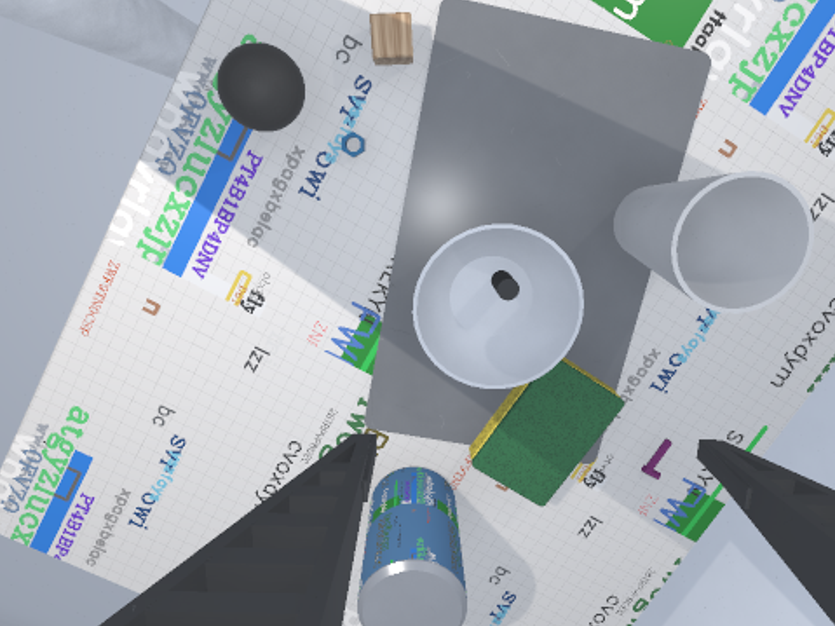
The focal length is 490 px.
**Align with the nut at (x=347, y=138): left or right?**
left

**The cup at (x=720, y=238) is the target. How far do I shift sideways and vertically to align?**
0.174m to the right and 0.027m up

**Is the target, the block at (x=391, y=39), left or right of where the fingers are?**
left

**What is the lateral distance, with direction, from the gripper tips to the sponge at (x=544, y=431)?**
0.064m to the right

